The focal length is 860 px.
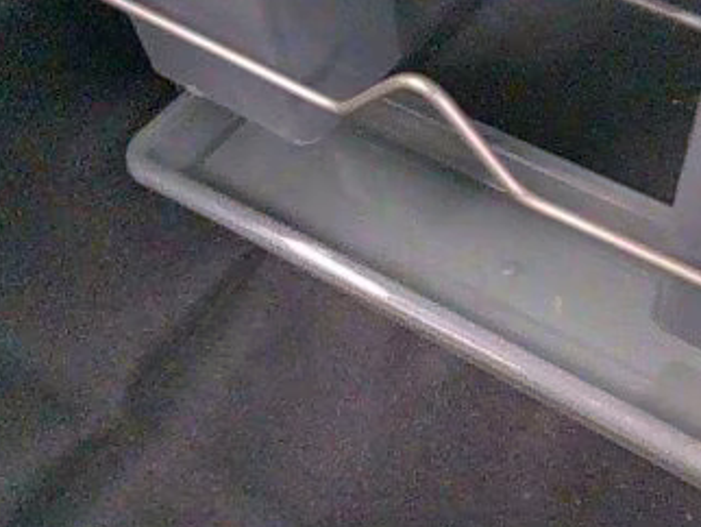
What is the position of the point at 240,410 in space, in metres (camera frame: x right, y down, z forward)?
(-0.030, 0.041, 0.239)

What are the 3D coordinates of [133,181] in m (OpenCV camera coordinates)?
(-0.068, -0.025, 0.289)

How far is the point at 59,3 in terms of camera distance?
34.3cm

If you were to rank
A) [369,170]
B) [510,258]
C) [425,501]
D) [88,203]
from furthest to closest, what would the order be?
[88,203] → [369,170] → [510,258] → [425,501]

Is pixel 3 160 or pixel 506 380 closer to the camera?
pixel 506 380

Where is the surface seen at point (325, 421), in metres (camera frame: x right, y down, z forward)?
(-0.007, 0.043, 0.233)

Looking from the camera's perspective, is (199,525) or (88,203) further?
(88,203)

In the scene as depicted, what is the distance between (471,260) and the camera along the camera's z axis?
244 millimetres

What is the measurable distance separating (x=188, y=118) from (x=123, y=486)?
11.2 centimetres

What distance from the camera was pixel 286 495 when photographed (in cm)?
22.4

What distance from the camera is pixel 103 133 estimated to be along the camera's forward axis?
0.303 metres

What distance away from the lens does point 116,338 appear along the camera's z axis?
0.258m

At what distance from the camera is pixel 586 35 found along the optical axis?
30.3 centimetres

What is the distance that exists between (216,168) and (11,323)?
7.5 centimetres

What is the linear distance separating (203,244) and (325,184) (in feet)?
0.136

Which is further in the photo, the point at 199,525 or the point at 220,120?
the point at 220,120

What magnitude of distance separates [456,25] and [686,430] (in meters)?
0.173

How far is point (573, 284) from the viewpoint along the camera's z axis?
23.5cm

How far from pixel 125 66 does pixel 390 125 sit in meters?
0.106

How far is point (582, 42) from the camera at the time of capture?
30.1cm

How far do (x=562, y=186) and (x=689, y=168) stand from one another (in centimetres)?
10.2

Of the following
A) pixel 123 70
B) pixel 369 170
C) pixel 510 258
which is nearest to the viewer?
pixel 510 258

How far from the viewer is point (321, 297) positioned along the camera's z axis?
25.3 cm
